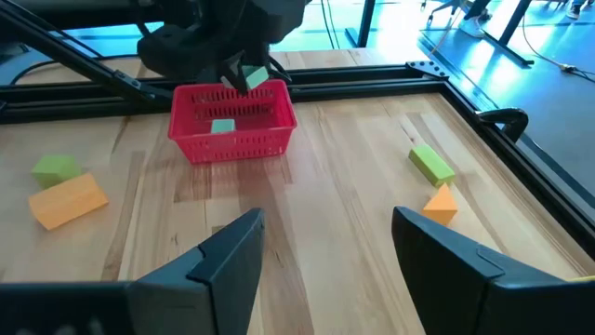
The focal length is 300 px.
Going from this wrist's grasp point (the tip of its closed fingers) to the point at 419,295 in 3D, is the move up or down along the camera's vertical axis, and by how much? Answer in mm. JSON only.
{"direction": "down", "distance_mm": 18}

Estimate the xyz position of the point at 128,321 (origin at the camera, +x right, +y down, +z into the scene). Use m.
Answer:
(-0.022, 0.019, 0.037)

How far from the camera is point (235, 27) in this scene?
0.280 m

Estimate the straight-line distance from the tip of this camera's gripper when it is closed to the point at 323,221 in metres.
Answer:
0.246

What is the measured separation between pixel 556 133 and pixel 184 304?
2634 millimetres

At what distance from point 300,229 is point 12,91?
490 mm

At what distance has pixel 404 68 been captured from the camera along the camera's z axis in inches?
22.88

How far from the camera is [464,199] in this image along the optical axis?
0.386 meters

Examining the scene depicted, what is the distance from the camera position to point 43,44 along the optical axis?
374mm

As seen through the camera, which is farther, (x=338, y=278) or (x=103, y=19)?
(x=103, y=19)

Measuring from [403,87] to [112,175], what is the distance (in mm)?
478

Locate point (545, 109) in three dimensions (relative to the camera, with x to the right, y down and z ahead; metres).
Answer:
(1.792, -0.440, 2.227)

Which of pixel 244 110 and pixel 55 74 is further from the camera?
pixel 55 74

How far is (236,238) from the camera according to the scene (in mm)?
79

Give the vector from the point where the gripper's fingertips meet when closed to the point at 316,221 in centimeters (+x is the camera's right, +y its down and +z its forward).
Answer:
(0.4, 4.3, 24.0)

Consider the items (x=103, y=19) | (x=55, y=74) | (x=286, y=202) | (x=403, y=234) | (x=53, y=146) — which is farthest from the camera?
(x=103, y=19)

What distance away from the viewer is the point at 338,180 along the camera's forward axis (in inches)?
15.62

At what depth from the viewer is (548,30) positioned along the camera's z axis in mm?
3163

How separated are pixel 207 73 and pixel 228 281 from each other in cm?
44.7

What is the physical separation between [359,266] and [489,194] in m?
0.214

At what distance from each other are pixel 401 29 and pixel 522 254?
3.104 metres

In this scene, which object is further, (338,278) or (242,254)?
(338,278)

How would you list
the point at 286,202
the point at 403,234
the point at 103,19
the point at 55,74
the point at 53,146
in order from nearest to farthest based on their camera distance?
the point at 403,234 < the point at 286,202 < the point at 53,146 < the point at 55,74 < the point at 103,19

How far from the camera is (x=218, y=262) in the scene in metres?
0.067

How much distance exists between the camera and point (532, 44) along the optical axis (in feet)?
9.589

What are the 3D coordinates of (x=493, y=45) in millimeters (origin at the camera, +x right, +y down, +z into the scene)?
(1867, -1219, 2962)

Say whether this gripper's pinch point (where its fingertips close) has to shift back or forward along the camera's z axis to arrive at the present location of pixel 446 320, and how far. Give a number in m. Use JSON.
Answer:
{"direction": "back", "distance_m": 0.035}
